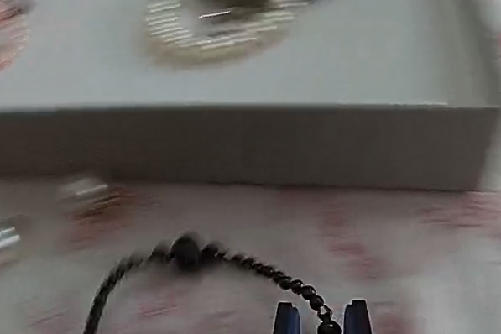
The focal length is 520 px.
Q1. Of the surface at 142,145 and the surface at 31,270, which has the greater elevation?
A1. The surface at 142,145

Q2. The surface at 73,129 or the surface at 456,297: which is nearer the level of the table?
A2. The surface at 456,297

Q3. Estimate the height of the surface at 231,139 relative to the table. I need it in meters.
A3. 0.023 metres

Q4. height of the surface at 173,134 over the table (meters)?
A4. 0.025 metres

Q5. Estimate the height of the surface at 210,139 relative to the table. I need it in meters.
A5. 0.023 metres

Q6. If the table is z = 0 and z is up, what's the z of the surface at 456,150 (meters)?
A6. 0.020 metres

